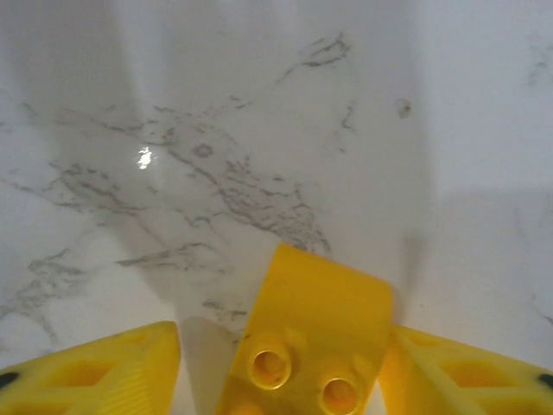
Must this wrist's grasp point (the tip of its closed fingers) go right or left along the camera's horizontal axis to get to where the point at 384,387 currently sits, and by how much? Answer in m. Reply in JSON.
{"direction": "right", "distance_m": 0.027}

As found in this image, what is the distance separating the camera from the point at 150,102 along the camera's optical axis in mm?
99

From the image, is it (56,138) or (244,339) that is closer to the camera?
(244,339)

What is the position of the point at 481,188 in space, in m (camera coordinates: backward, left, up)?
(-0.092, -0.056, 0.006)

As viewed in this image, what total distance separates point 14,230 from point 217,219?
0.063 m

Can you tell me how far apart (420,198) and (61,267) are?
0.106 metres

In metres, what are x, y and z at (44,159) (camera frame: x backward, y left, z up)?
(-0.101, 0.070, 0.015)

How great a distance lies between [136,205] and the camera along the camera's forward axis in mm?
99

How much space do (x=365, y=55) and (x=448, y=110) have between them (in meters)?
0.027

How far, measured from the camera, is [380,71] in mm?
94

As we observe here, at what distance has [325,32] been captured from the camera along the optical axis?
0.312 feet

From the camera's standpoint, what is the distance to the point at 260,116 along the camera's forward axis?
9.6 centimetres

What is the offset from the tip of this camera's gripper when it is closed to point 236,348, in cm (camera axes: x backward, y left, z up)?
(-0.4, 1.2, -0.4)

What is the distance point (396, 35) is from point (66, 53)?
96 mm

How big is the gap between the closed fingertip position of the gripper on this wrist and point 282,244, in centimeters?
2.7

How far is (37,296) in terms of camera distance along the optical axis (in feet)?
0.333

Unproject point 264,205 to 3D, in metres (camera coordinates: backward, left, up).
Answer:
(-0.096, 0.003, 0.001)

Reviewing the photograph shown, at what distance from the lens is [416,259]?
93 millimetres

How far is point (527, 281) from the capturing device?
3.58 inches

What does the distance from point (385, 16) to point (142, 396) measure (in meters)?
0.112

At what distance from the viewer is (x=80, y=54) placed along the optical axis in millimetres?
100

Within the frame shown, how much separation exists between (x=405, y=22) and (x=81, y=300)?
12.3cm
